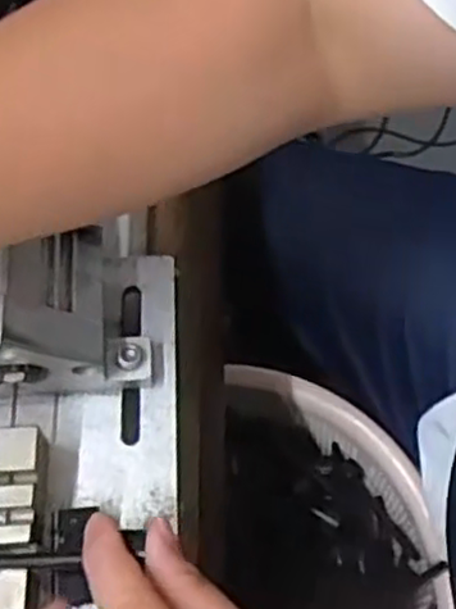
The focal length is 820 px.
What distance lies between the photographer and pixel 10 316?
0.331 meters

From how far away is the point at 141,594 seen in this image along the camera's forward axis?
0.932 feet

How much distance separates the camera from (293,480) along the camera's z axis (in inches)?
23.30

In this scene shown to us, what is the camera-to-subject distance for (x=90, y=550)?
11.98 inches

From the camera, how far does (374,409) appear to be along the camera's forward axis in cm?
56.8

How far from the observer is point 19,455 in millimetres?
343

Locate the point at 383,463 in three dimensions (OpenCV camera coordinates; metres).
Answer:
(0.108, 0.109, 0.568)

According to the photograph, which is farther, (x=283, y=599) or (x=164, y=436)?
(x=283, y=599)

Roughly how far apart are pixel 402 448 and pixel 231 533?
128mm

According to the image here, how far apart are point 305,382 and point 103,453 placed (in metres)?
0.239

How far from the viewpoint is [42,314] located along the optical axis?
0.343 meters

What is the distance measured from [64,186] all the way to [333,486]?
1.238 ft

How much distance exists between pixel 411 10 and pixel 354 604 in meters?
0.433

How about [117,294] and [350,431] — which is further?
[350,431]

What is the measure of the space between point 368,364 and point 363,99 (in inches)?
11.34

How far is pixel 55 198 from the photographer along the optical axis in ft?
0.941

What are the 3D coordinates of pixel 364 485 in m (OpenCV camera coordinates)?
(0.097, 0.127, 0.586)

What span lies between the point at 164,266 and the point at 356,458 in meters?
0.252

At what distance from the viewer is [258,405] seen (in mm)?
612

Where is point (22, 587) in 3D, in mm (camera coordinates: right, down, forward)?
(-74, 103, 323)
